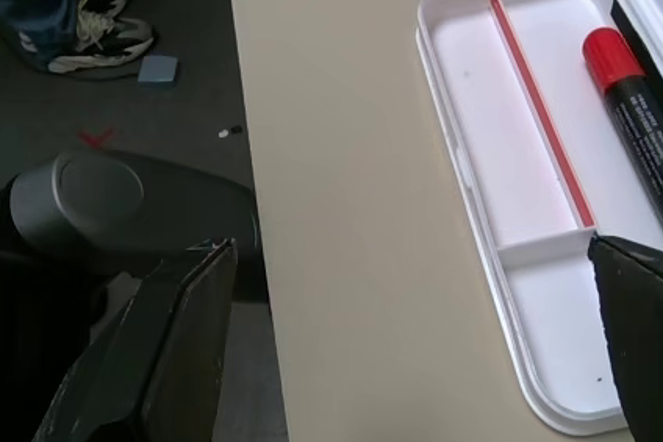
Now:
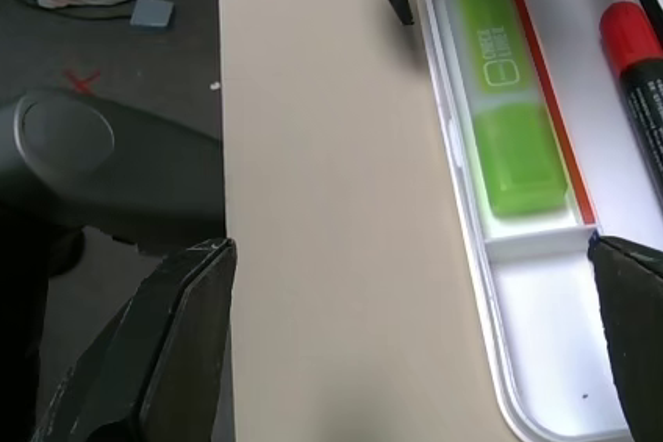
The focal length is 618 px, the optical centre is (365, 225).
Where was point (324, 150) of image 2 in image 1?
[346, 181]
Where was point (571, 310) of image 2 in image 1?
[580, 304]
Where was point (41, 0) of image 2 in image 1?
[52, 66]
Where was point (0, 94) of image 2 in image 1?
[18, 158]
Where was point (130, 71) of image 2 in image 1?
[141, 126]
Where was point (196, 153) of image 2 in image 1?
[218, 197]
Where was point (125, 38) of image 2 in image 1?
[134, 95]
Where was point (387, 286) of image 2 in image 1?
[413, 297]
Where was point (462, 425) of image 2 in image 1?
[491, 414]
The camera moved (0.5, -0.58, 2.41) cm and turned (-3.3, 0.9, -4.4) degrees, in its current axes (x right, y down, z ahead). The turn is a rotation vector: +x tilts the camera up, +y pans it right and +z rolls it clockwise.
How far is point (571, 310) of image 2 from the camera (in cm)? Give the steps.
Match in image 1: (580, 304)
Lens distortion: small
Without the rotation = (580, 304) rotated by (3.3, -0.9, 4.4) degrees = (563, 283)
Parallax in y = 283 - 310 = -27 px
Pixels from centre = 283 - 225 = 58 px
Depth = (focal length · move down - pixels from centre · move ahead) / parallax = (618 · (-0.58) - 58 · 2.41) / (-27) = (-358.44 - 139.78) / (-27) = -498.22 / (-27) = 18.5 cm
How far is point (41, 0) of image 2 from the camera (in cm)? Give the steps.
Match in image 1: (52, 66)
Lens distortion: small
Without the rotation = (52, 66) rotated by (3.3, -0.9, 4.4) degrees = (49, 1)
Parallax in x = 49 - 41 = 8 px, too small to triangulate
Depth ≈ 133.1 cm
